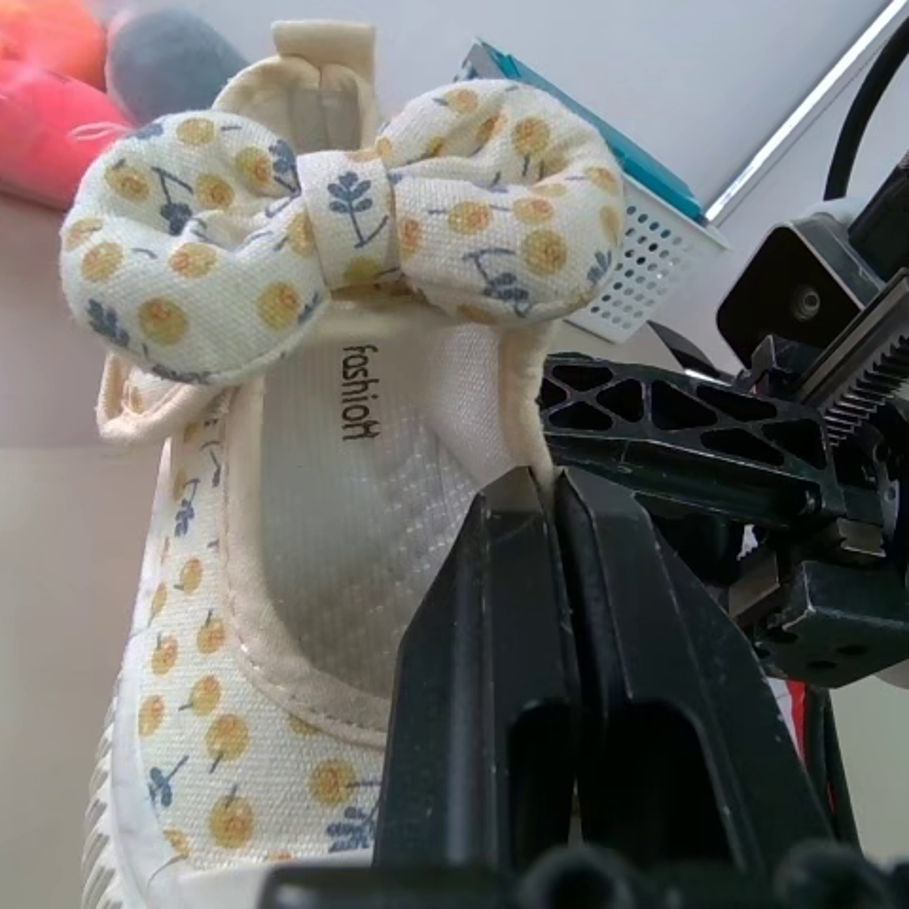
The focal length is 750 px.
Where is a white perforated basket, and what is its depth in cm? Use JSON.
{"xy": [669, 247], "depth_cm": 61.6}
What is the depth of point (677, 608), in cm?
6.6
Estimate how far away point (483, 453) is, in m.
0.116
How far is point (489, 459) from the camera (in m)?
0.116
